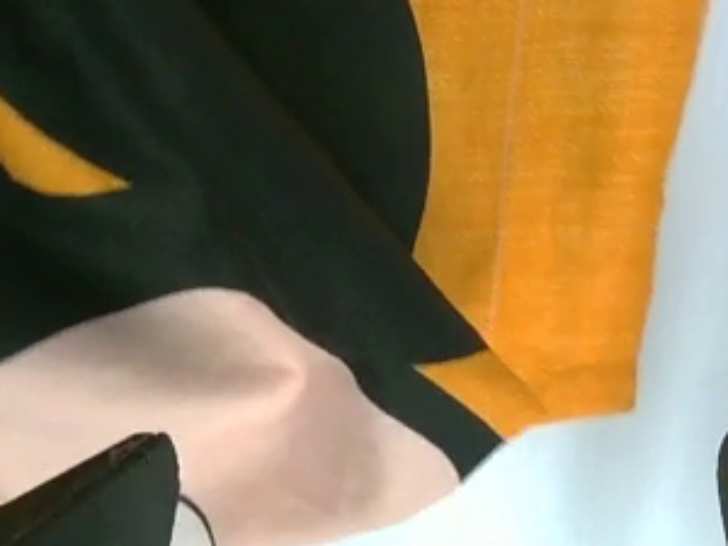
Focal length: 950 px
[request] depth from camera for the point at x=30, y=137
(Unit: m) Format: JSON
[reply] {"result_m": 0.193}
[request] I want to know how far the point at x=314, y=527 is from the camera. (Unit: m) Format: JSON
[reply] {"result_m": 0.224}
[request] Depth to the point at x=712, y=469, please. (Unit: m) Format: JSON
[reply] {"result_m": 0.294}
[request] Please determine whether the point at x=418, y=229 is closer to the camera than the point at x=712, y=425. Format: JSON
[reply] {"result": true}
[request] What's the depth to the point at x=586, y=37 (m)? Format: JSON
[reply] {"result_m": 0.214}
